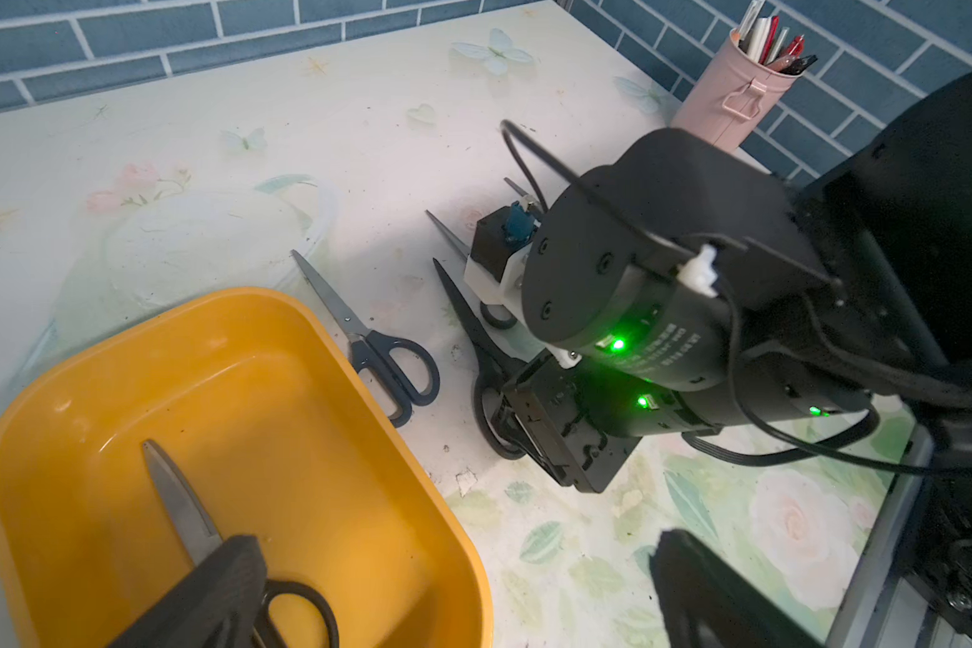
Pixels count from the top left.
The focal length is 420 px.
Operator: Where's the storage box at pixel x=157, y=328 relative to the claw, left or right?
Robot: left
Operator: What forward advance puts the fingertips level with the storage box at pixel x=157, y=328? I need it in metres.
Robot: 0.145
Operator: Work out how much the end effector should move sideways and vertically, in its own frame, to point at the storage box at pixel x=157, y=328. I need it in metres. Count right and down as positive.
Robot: -0.172, 0.035
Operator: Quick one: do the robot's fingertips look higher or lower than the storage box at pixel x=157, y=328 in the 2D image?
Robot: lower
